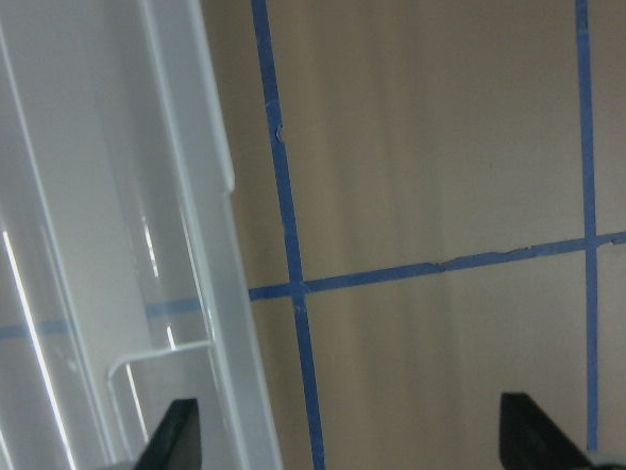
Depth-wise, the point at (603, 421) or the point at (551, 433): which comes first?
the point at (551, 433)
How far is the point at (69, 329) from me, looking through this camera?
approx. 0.350 m
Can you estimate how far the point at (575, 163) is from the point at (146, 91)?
approx. 0.318 m
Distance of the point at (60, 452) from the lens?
approx. 0.367 m
